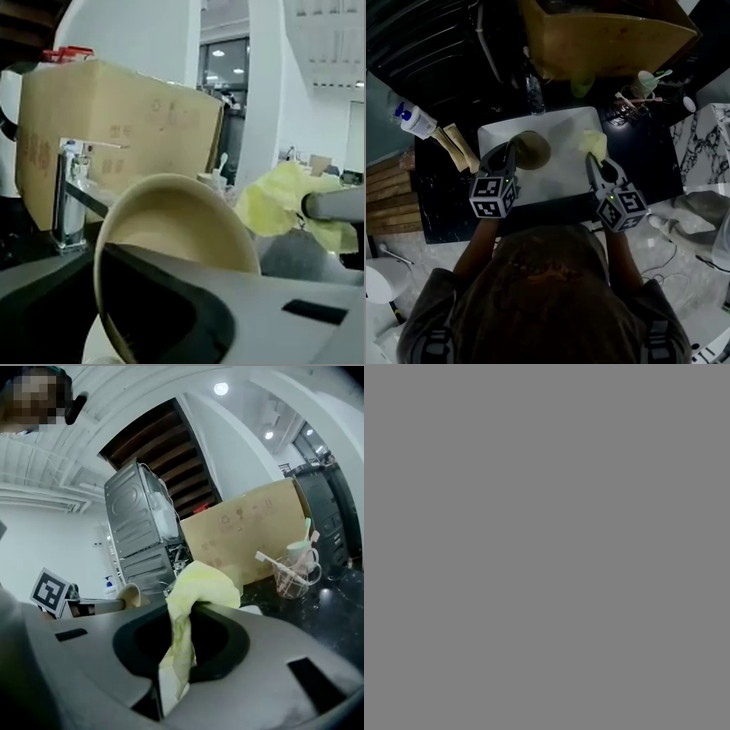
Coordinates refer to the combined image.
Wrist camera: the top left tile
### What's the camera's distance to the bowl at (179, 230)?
Approximately 0.164 m.

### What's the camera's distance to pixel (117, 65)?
Approximately 0.329 m.

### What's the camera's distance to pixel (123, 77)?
Approximately 0.348 m.

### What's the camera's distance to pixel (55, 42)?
Approximately 1.461 m.

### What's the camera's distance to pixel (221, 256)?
Approximately 0.169 m.

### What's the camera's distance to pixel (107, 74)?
Approximately 0.318 m.

